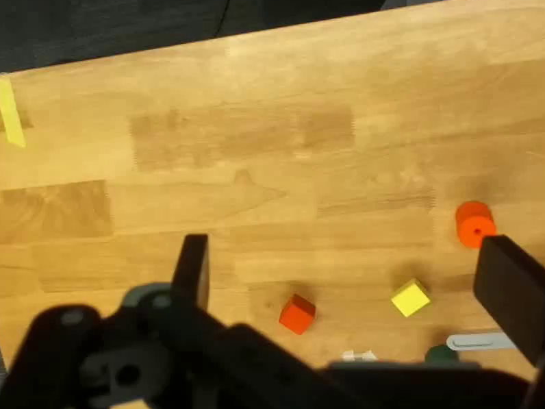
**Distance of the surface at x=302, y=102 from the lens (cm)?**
57.3 centimetres.

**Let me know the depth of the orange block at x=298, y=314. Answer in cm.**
60.9 centimetres.

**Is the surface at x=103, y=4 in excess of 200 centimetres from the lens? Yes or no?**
No.

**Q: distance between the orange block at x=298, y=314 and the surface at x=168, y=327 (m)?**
0.517 metres.

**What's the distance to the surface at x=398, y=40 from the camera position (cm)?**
54.0 centimetres.

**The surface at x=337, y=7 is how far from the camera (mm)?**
1213 millimetres.

